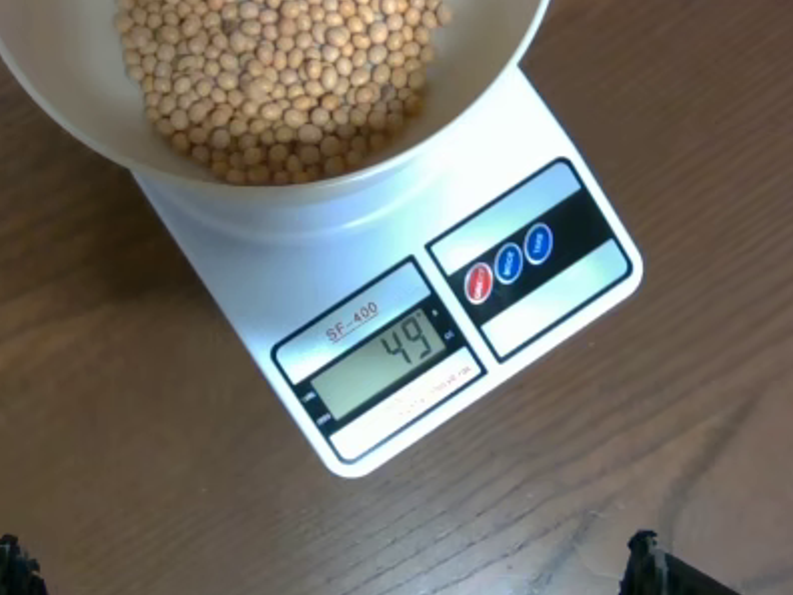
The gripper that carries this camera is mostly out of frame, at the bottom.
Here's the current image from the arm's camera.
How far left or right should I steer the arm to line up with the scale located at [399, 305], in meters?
right by 0.025 m
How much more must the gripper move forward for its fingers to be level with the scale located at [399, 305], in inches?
6.5 in
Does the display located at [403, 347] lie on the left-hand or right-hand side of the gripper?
right
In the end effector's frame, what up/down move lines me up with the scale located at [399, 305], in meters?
down by 0.021 m
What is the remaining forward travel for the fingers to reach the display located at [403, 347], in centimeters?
15.9 cm
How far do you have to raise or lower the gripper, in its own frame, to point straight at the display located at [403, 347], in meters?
down by 0.036 m
